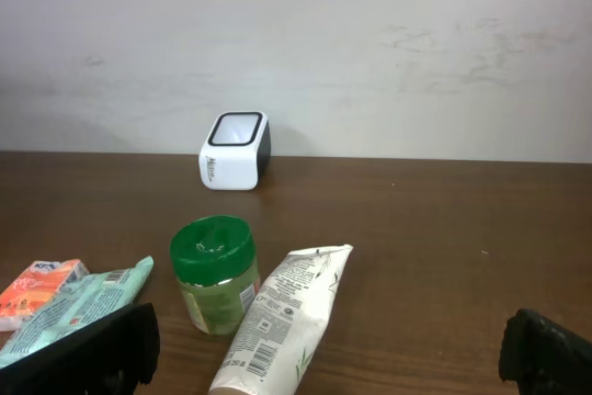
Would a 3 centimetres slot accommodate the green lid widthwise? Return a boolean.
False
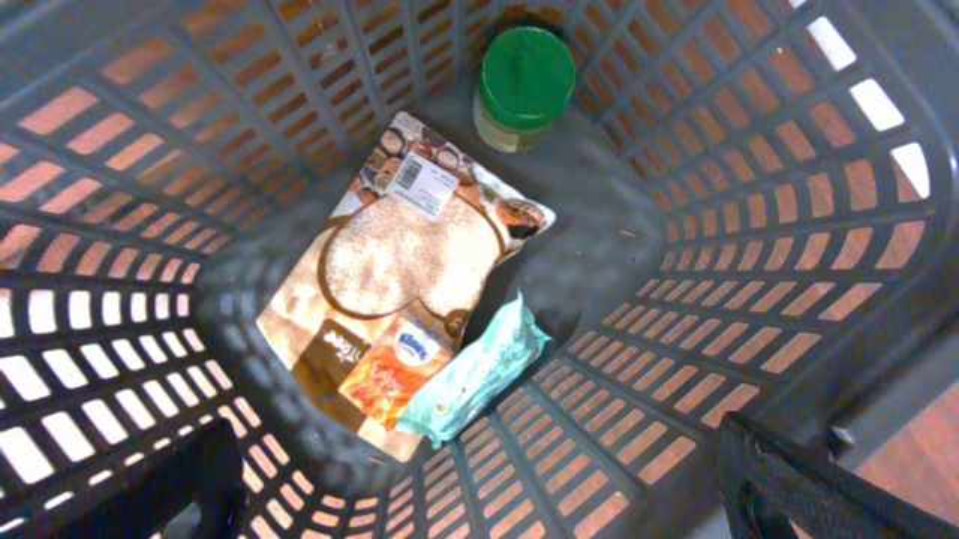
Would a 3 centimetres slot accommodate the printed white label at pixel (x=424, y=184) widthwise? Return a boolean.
False
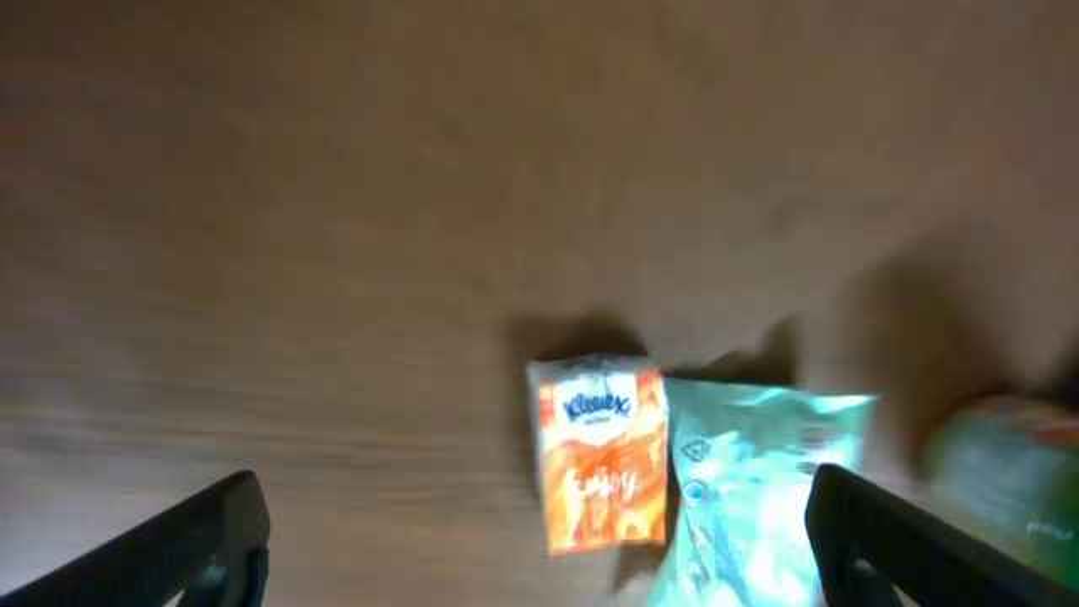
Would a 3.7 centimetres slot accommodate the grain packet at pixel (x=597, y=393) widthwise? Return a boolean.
False
